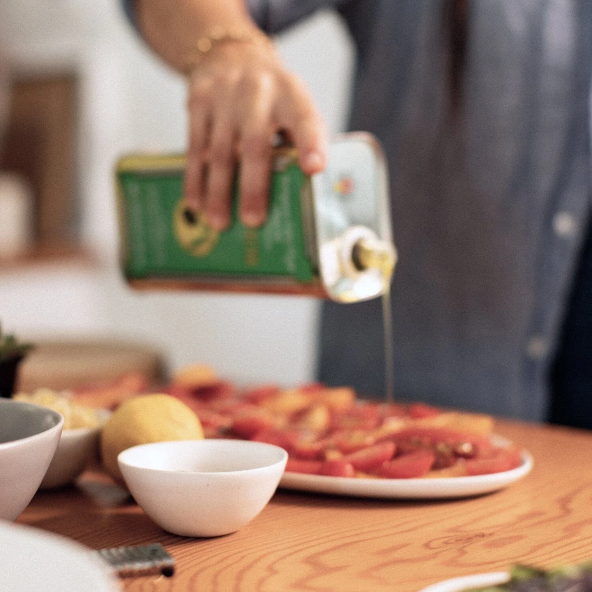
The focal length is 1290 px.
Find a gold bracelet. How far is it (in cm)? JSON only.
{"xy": [220, 39], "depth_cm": 106.4}
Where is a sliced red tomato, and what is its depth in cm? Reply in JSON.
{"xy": [441, 438], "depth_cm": 87.4}
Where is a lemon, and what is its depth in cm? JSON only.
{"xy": [146, 426], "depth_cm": 81.0}
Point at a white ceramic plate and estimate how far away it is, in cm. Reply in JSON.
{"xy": [410, 484], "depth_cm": 80.3}
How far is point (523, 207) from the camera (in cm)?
131.5
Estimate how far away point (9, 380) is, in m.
0.890
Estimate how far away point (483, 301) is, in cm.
134.5
